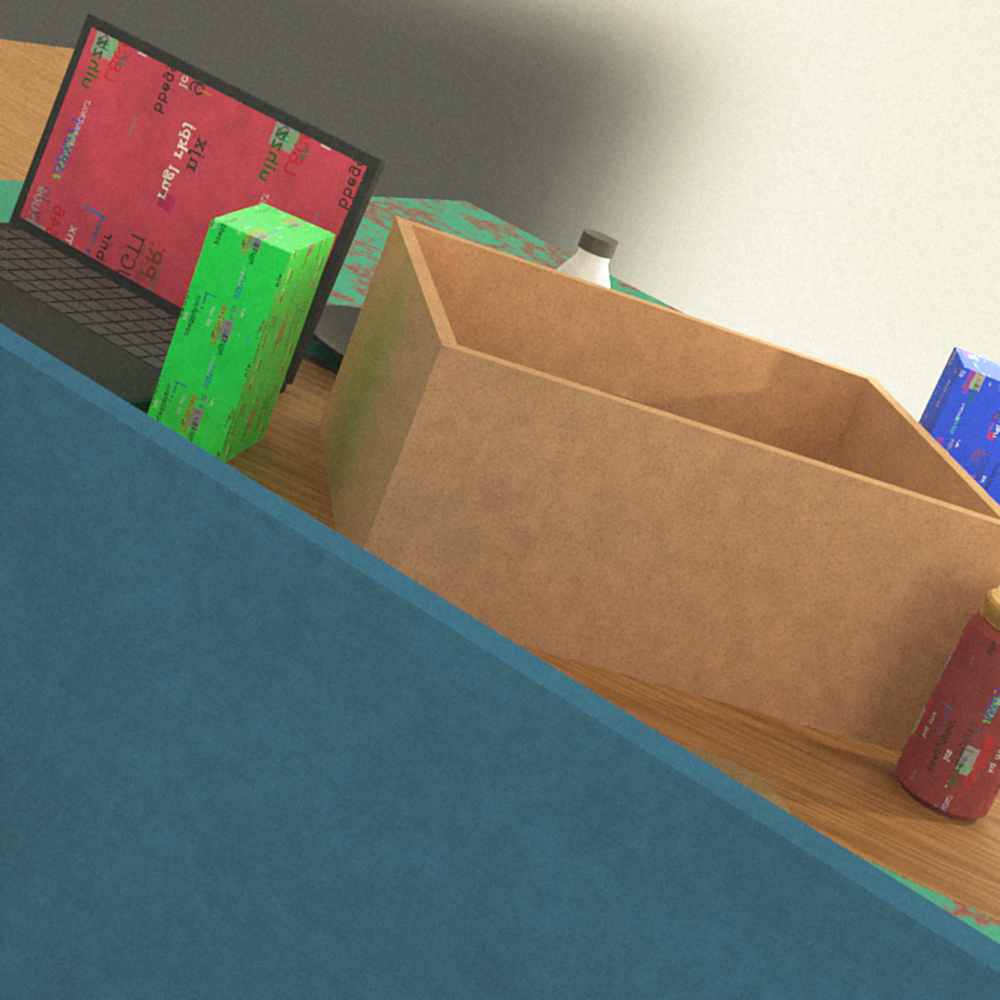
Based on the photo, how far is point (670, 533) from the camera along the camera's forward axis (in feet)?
3.862

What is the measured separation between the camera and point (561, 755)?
0.709m

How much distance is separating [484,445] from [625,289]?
1.197m

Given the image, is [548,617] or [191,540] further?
[548,617]

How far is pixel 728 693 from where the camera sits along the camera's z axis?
4.029 feet

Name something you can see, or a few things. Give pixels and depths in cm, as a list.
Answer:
- box (239,328): 124.1 cm

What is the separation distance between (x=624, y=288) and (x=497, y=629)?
1.179 m

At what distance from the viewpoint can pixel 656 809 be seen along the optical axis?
691mm

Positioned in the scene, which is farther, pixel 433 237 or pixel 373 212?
pixel 373 212

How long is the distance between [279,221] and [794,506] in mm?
397

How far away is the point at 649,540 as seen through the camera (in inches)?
46.34

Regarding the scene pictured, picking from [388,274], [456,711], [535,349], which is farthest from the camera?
[535,349]

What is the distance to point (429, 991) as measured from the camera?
2.464ft

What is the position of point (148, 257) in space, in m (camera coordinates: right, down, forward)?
(-0.280, -0.193, 1.515)

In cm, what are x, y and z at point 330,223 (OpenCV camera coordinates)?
(-12.9, -21.0, 144.2)

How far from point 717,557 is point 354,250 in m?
0.889

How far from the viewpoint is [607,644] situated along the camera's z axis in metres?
1.201

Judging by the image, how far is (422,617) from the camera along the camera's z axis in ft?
2.404
